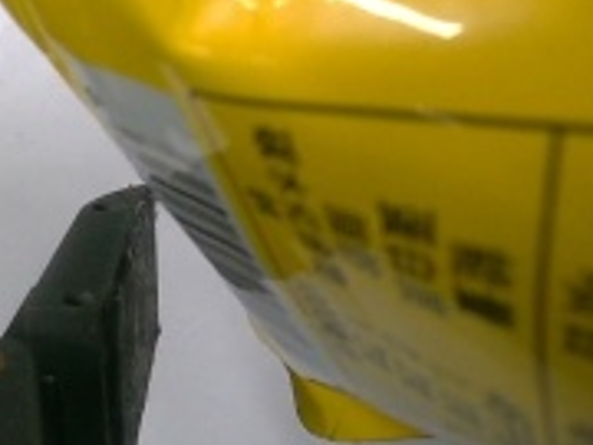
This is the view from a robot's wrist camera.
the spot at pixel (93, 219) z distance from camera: 0.105 metres
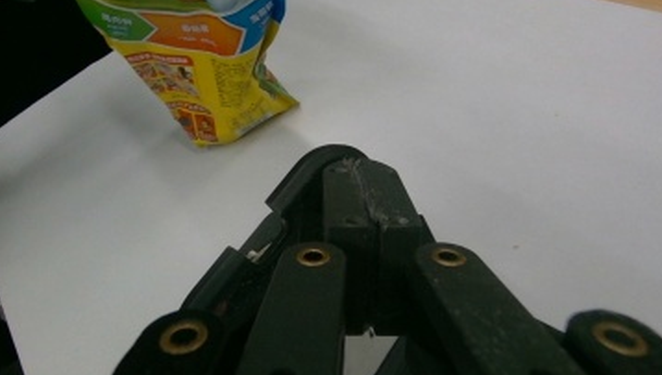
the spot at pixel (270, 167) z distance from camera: 0.317 metres
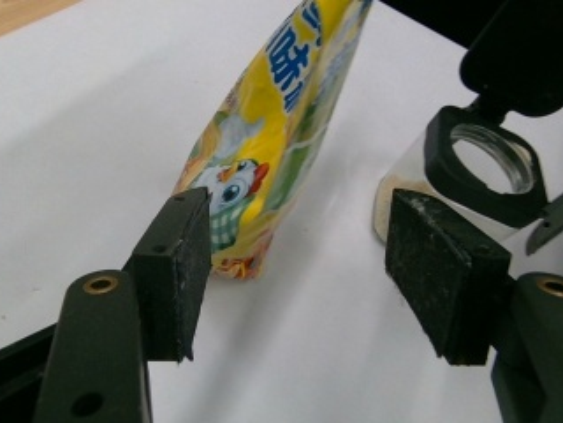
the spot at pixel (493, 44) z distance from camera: 0.242 metres
